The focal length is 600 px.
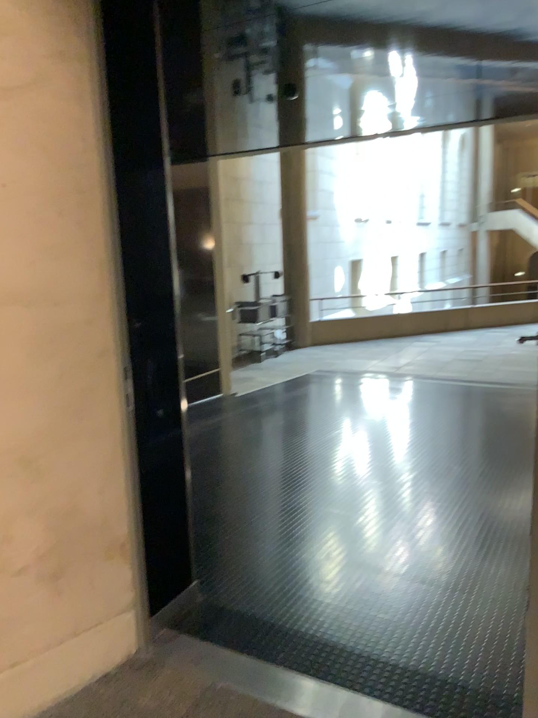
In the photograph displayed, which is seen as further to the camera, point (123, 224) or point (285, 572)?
point (285, 572)

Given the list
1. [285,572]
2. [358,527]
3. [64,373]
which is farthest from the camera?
[358,527]

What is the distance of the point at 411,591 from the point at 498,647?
0.45m

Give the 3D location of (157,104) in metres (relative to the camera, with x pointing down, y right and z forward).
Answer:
(-0.89, -0.40, 2.17)

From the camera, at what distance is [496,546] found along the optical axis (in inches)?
120

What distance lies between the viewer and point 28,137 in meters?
1.81

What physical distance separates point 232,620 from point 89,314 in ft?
4.51

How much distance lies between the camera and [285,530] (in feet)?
10.6

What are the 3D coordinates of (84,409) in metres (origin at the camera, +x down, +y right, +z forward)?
(0.20, -0.63, 2.04)

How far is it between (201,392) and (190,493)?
45cm

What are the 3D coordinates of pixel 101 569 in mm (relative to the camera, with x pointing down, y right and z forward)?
(787, -603, 2164)

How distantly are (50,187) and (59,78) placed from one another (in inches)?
13.3

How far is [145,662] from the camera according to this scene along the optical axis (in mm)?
2213

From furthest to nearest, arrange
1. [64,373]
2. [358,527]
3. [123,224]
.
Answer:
[358,527] → [123,224] → [64,373]

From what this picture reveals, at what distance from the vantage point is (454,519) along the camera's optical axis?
3365 millimetres

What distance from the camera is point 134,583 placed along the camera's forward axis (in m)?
2.28

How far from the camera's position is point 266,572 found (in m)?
2.84

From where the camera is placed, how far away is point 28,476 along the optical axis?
1920 mm

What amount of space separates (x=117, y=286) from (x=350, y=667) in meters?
1.59

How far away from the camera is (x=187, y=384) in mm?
2475

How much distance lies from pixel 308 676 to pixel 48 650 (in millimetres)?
904

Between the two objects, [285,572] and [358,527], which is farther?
[358,527]
